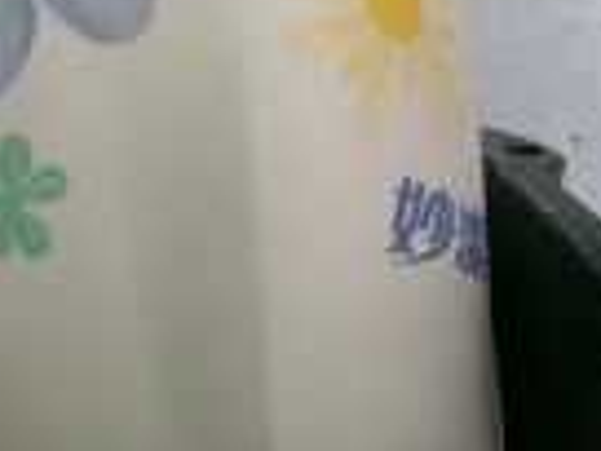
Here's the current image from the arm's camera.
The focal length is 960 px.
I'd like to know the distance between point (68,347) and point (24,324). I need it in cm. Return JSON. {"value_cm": 0.4}
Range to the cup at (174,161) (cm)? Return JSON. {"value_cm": 6.8}
